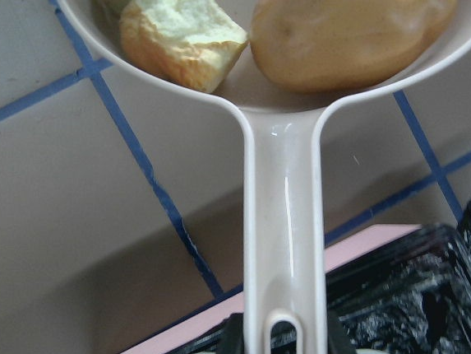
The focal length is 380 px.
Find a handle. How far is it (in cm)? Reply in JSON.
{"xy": [284, 283], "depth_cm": 14.4}
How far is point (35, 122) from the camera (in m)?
0.341
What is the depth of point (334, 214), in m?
0.373
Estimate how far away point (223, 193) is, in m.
0.359
